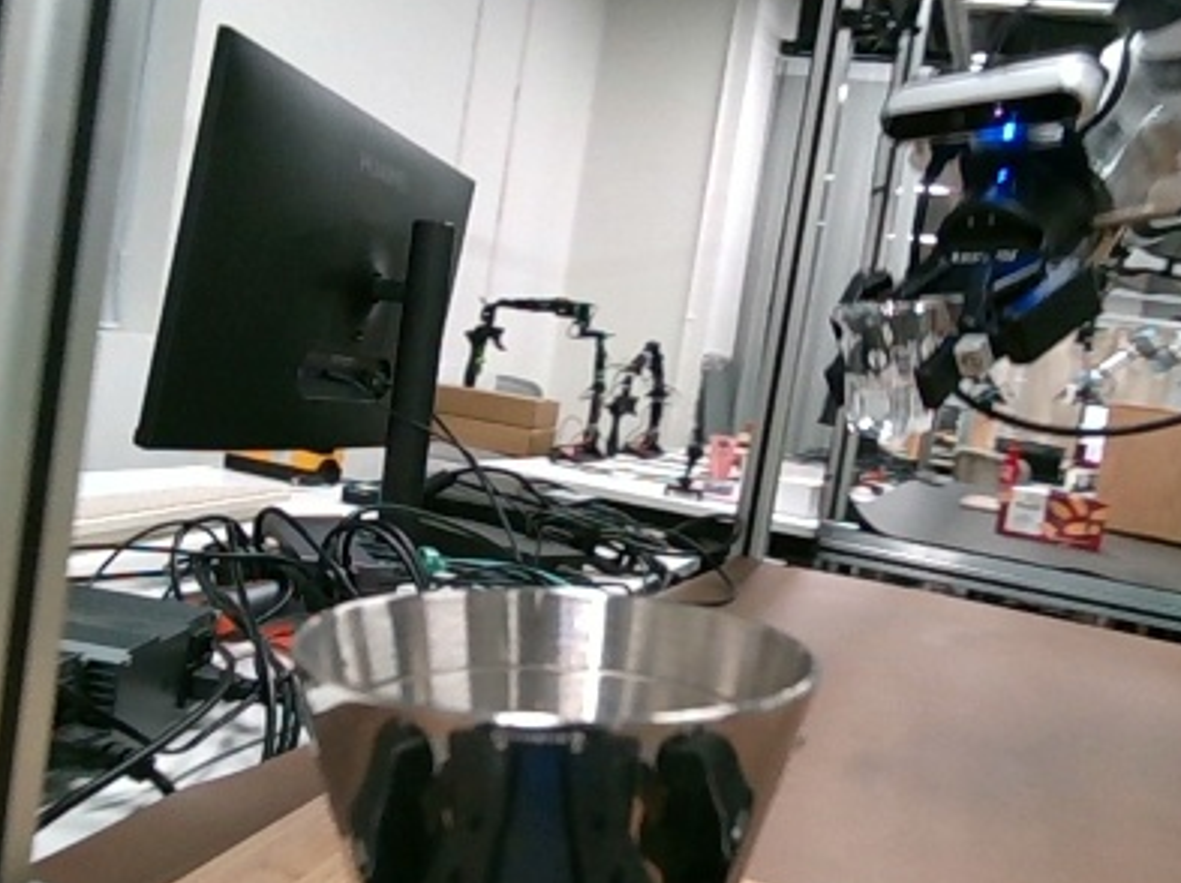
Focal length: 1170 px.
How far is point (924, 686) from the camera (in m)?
0.951
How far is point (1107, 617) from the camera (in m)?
1.914
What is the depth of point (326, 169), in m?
1.003
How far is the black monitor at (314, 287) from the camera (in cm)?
103.8
